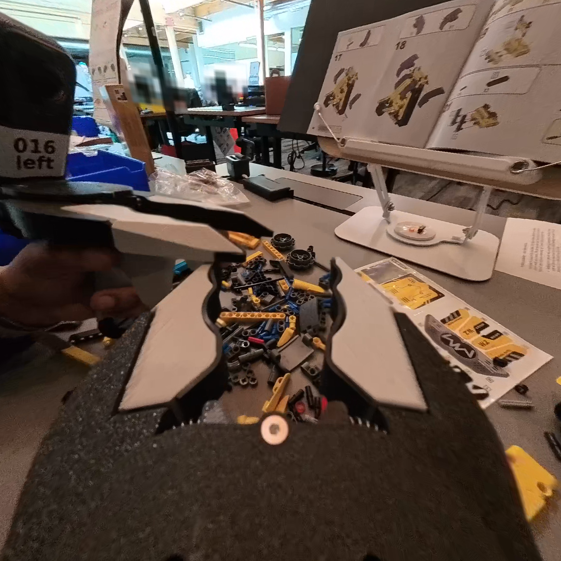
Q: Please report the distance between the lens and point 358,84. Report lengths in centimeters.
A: roughly 30.9 cm
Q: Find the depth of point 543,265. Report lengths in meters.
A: roughly 0.326 m
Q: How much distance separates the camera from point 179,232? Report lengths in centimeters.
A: roughly 11.9 cm
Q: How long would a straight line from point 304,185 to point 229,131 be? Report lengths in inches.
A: roughly 139.4 in
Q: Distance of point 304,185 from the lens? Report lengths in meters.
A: roughly 0.620 m
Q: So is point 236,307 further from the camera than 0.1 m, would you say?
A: yes
